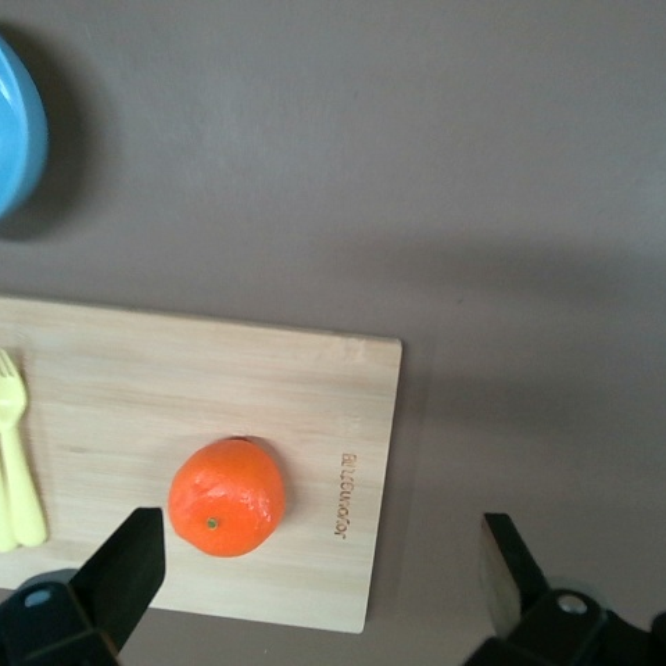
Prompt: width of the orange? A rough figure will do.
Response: 73 millimetres.

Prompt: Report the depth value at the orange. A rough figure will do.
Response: 337 millimetres.

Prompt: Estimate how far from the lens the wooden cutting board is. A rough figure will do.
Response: 376 millimetres.

